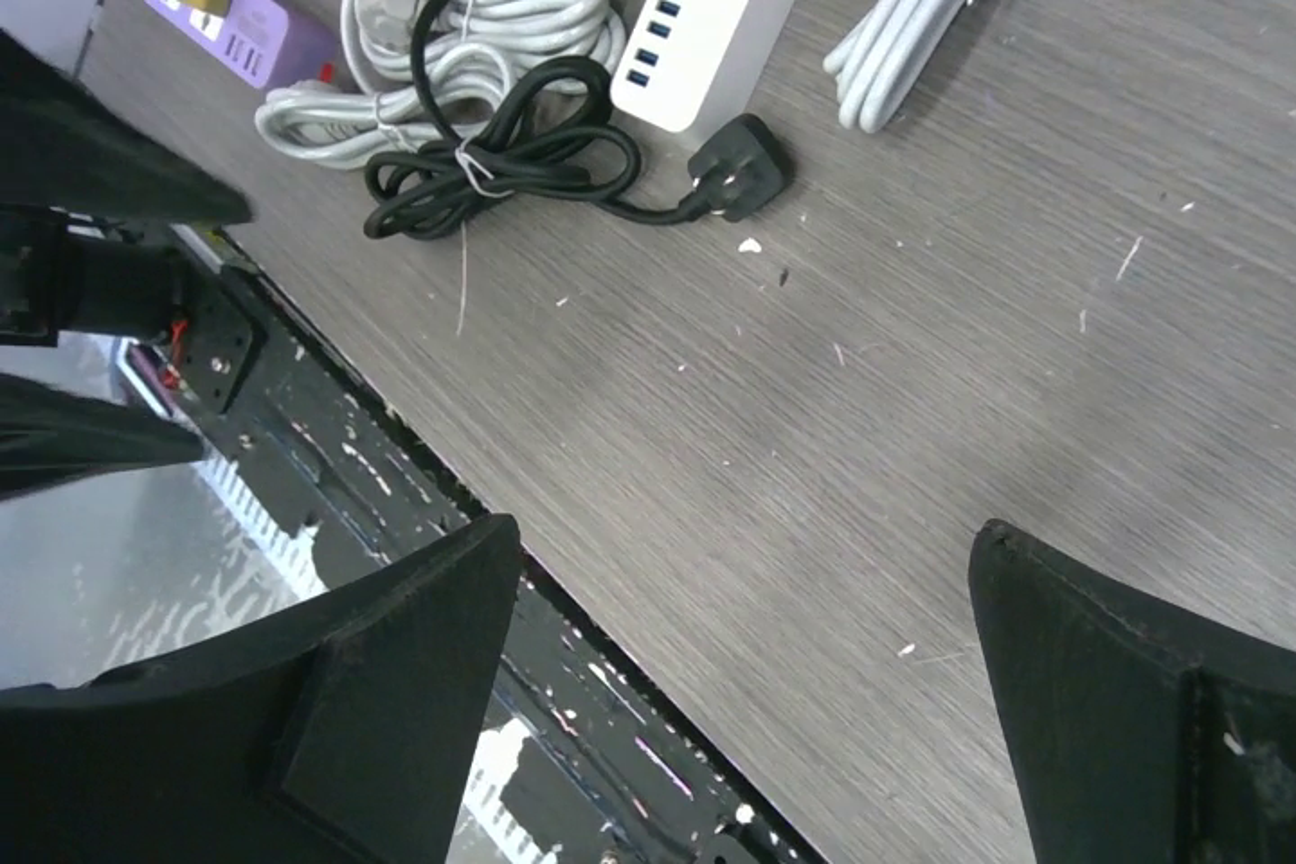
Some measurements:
Query: The black plug — how wide is it in reality, in m? A rough figure will do. Tell me briefly.
Result: 0.04 metres, roughly.
